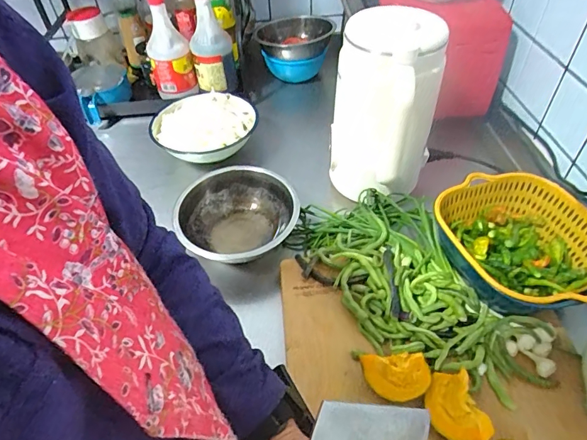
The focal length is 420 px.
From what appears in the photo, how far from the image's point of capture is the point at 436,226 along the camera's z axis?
55.5cm

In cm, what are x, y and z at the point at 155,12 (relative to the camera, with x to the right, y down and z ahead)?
(-27.7, -41.5, 83.1)

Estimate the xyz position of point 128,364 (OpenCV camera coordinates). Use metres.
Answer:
(-0.076, 0.066, 0.191)

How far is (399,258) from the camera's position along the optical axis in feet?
1.87

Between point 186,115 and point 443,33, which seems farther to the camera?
point 186,115

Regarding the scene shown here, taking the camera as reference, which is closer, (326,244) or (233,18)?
(326,244)

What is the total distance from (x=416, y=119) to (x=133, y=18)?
715mm

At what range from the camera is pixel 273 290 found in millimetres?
630

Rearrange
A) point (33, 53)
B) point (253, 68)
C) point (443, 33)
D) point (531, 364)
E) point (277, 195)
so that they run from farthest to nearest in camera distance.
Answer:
point (253, 68), point (277, 195), point (443, 33), point (531, 364), point (33, 53)

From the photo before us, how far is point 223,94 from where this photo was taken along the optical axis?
82.9 centimetres

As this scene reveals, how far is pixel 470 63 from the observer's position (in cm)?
82.2

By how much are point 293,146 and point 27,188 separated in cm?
76.6

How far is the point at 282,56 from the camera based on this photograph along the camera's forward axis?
941mm

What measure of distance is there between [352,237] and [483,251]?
7.36 inches

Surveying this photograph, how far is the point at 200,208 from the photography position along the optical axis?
2.255ft

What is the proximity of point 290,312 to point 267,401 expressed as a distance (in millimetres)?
219

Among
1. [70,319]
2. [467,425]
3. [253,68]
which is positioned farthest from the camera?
[253,68]

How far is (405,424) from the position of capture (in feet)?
0.77

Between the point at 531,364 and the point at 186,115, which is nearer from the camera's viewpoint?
the point at 531,364

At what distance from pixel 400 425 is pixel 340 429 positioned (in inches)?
1.57

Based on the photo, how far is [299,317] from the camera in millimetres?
543

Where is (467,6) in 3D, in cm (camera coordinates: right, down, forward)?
(31.2, -38.3, 74.8)

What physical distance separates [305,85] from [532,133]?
0.48 metres
